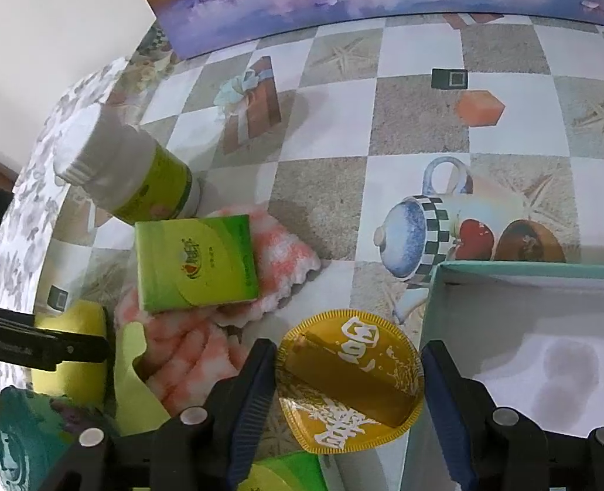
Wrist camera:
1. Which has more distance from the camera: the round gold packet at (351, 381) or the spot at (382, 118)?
The spot at (382, 118).
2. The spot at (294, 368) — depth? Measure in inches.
Around 4 in.
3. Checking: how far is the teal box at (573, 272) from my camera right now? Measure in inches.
Around 5 in.
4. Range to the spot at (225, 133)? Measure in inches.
Around 11 in.
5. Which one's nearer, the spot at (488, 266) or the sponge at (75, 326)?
The spot at (488, 266).
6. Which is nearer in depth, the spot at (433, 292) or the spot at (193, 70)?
The spot at (433, 292).
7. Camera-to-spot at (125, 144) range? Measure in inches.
Around 8 in.
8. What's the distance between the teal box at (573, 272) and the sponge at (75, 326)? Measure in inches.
Around 12 in.
